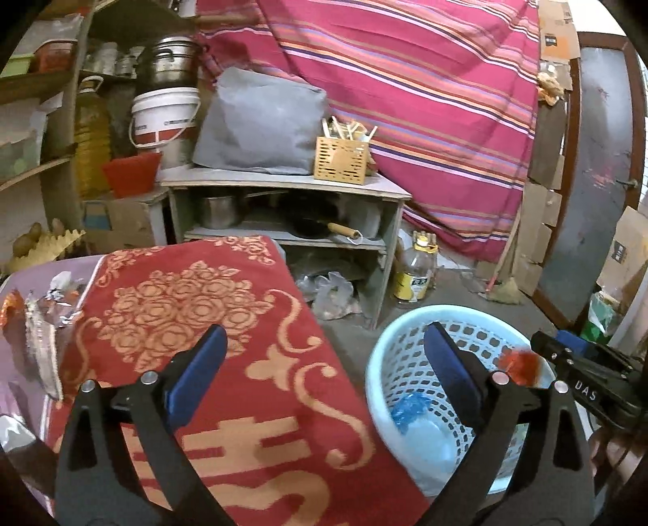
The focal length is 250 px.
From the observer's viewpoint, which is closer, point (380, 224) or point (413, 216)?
point (380, 224)

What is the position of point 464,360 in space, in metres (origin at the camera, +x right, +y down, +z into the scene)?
(0.051, 0.037, 0.075)

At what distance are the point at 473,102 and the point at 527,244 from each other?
0.93 metres

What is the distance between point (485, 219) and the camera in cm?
118.5

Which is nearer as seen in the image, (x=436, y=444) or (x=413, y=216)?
(x=436, y=444)

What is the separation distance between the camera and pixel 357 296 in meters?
1.03

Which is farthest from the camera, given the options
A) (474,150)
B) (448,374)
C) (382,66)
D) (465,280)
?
(465,280)

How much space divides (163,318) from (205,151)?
769 millimetres

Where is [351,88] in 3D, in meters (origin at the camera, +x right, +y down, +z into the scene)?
(0.111, -0.682, 0.840)

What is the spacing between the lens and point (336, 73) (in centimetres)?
80.8

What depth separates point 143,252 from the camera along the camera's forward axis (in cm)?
36.4

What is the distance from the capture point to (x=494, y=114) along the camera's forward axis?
2.893 feet

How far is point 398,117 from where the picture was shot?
2.972 feet

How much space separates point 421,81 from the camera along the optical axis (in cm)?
85.0

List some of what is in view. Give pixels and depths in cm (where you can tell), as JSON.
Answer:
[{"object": "red cloth", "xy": [195, 324], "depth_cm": 25.7}, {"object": "crumpled blue wrapper", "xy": [409, 409], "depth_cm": 33.9}, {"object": "light blue basket", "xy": [389, 356]}]

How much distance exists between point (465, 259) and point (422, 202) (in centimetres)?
59.2

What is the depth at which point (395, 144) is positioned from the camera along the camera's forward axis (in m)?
0.96

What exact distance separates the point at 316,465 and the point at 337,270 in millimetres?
891
